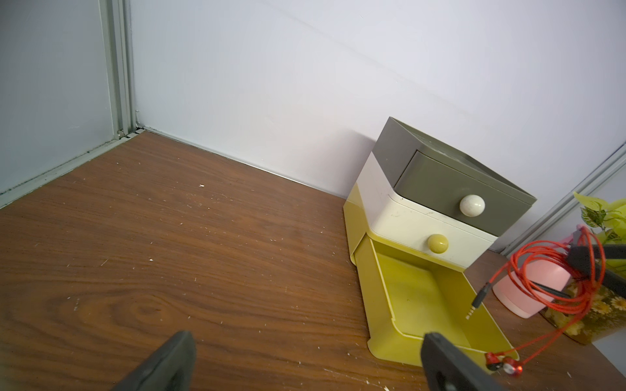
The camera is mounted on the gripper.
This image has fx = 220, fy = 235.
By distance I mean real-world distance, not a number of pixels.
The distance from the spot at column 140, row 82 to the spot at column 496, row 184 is 67.5 cm.
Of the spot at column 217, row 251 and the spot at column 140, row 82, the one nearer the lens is the spot at column 217, row 251.
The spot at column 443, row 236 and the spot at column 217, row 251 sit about 33.8 cm from each other.
